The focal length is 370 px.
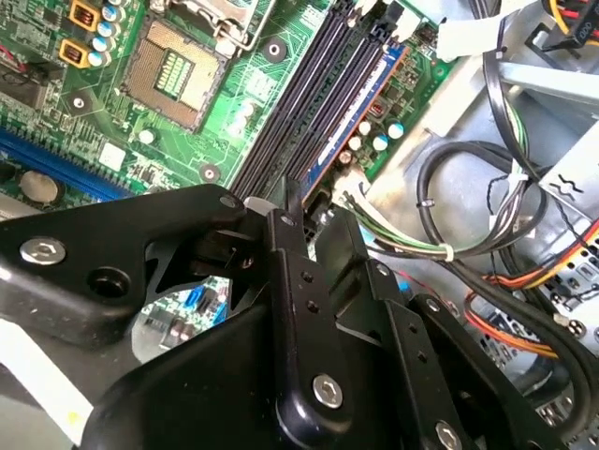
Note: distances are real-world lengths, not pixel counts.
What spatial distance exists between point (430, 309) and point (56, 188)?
210 mm

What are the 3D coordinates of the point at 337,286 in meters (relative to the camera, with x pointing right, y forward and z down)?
(0.013, 0.122, 0.020)

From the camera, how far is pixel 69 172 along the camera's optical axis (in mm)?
206

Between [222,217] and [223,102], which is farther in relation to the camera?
[223,102]

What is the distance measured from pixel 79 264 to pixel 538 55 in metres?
0.22

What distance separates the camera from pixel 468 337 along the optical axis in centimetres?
10.4

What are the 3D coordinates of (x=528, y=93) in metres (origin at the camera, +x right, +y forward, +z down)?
(0.121, 0.193, -0.069)

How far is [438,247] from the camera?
17.3 centimetres

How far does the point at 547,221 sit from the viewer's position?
9.45 inches

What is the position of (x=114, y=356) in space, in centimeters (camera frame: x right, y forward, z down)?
(-3.2, 6.5, 2.3)

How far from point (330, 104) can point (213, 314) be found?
0.16 meters

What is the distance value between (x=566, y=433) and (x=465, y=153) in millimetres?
146

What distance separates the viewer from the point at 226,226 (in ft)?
0.33

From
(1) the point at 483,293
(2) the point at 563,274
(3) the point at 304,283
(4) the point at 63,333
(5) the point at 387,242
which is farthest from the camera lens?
(2) the point at 563,274

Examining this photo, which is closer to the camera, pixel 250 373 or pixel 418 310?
pixel 250 373

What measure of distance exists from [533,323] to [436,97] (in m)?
0.13

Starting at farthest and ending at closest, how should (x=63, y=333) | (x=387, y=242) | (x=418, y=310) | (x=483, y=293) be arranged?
(x=483, y=293) → (x=387, y=242) → (x=418, y=310) → (x=63, y=333)

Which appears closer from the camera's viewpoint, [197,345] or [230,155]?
[197,345]

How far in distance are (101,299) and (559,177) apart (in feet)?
0.61

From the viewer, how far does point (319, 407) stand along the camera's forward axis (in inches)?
2.35

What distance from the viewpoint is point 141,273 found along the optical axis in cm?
7.1

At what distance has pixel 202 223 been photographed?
95mm

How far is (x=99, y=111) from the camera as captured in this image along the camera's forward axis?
195 millimetres
